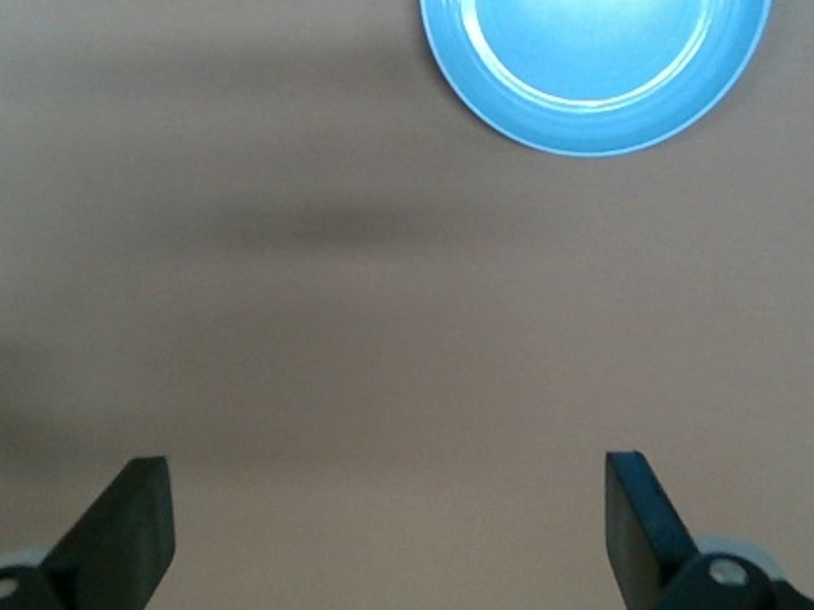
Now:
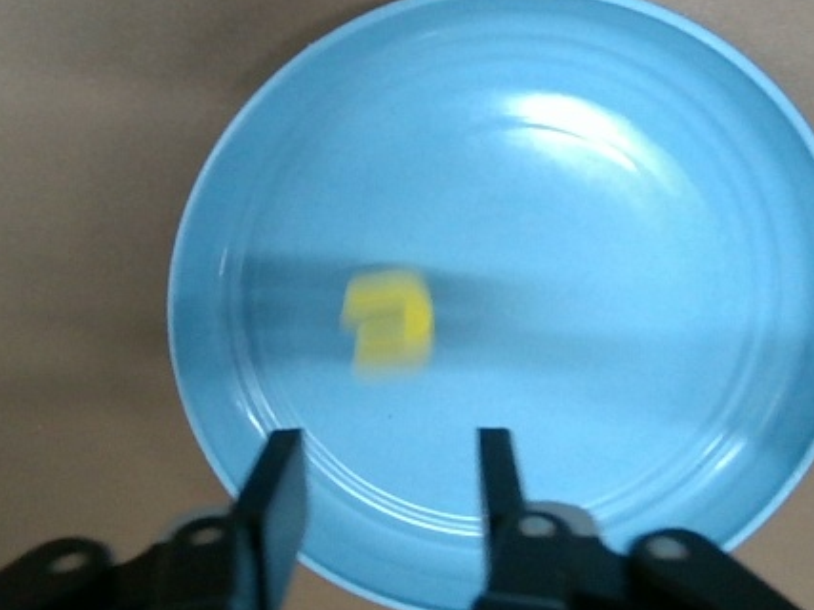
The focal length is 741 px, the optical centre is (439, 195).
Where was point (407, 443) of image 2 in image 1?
[547, 70]
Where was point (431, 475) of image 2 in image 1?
[563, 87]
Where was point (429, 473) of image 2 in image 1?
[562, 86]
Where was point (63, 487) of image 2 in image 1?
[363, 127]
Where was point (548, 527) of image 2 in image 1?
on the gripper
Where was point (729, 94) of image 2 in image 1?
out of view
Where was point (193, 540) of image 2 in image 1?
on the gripper
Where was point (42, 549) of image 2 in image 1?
on the gripper
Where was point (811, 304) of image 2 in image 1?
out of view
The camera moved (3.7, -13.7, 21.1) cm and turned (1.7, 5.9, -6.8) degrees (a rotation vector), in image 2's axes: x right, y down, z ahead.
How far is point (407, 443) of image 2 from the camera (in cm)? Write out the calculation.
Match in image 1: (547, 70)
Lens distortion: small
Without the rotation = (547, 70) rotated by (-1.7, -5.9, 6.8) degrees = (482, 103)
Shift in y = 103 − 443 = -340 px
Pixels from centre = 103 − 195 = -92 px
Depth = (focal length × move down − pixels from centre × move ahead) / shift = (741 × (-13.7) − (-92) × 21.1) / (-340) = (-10151.7 − (-1941.2)) / (-340) = -8210.5 / (-340) = 24.1 cm
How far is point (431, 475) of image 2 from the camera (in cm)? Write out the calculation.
Match in image 1: (563, 87)
Lens distortion: small
Without the rotation = (563, 87) rotated by (-1.7, -5.9, 6.8) degrees = (496, 121)
Shift in y = 121 − 475 = -354 px
Pixels from centre = 121 − 195 = -74 px
Depth = (focal length × move down − pixels from centre × move ahead) / shift = (741 × (-13.7) − (-74) × 21.1) / (-354) = (-10151.7 − (-1561.4)) / (-354) = -8590.3 / (-354) = 24.3 cm
